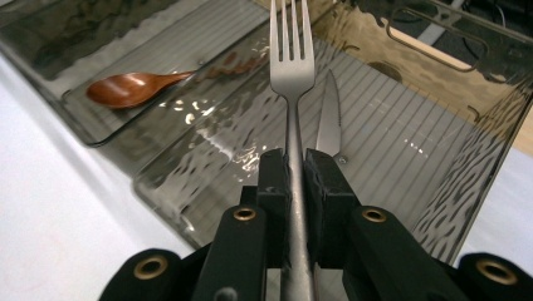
How long does the spoon seen at (121, 90) measure from end to end?
7.7 centimeters
Depth comparison between the fork seen at (293, 89) and the spoon seen at (121, 90): which is farther?
The spoon
How far away from the viewer does the knife seen at (328, 139) sit?
24.5 centimeters
